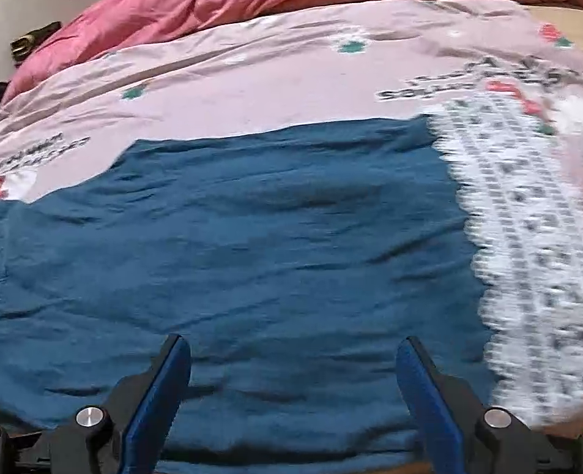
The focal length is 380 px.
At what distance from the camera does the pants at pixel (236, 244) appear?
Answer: 0.189 meters
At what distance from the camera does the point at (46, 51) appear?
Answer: 0.825 meters
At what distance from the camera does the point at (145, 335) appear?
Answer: 0.170 meters
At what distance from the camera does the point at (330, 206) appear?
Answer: 0.191 meters
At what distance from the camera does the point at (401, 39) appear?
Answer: 0.403 meters
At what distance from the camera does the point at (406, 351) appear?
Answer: 0.100 meters
